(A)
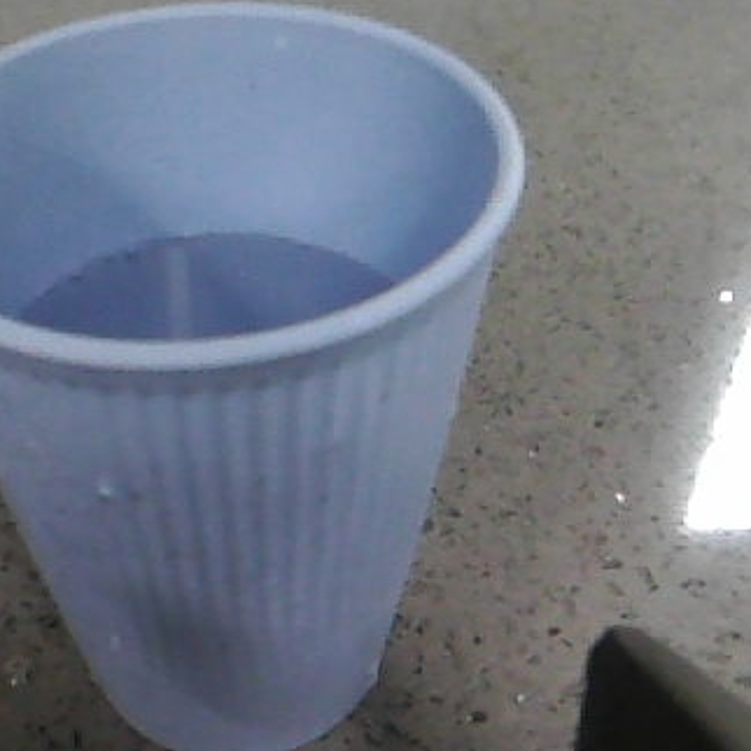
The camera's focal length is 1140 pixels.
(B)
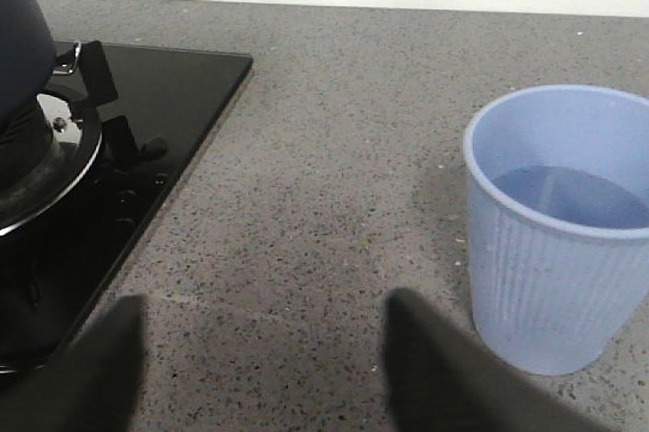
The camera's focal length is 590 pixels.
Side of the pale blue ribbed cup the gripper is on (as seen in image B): left
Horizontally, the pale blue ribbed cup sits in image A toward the left.
